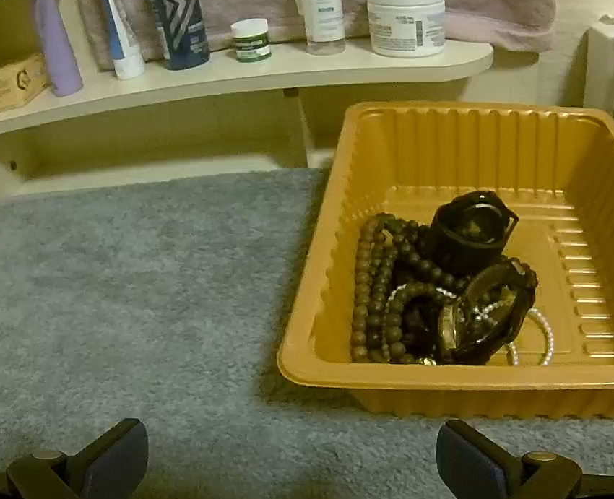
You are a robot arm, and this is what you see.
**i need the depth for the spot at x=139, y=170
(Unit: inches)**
21.0

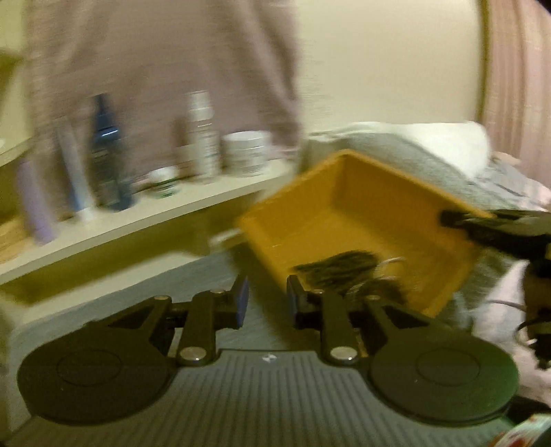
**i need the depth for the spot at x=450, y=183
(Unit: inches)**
12.8

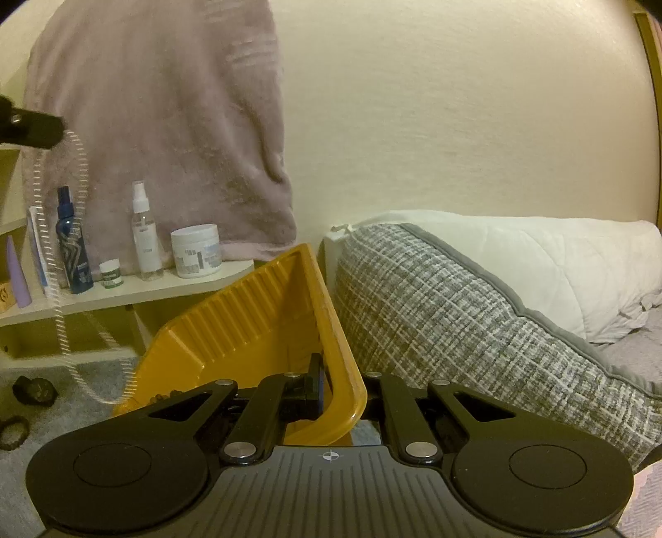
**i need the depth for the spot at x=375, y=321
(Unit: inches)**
10.9

